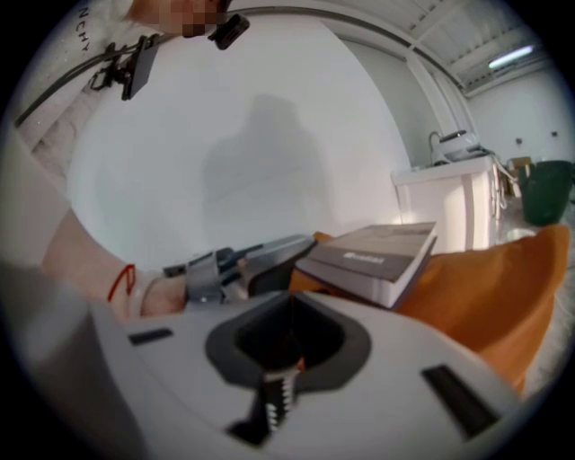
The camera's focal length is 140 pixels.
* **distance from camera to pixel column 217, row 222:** 0.57 m
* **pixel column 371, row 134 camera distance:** 0.64 m
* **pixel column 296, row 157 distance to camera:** 0.59 m
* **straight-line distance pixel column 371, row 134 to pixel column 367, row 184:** 0.33 m
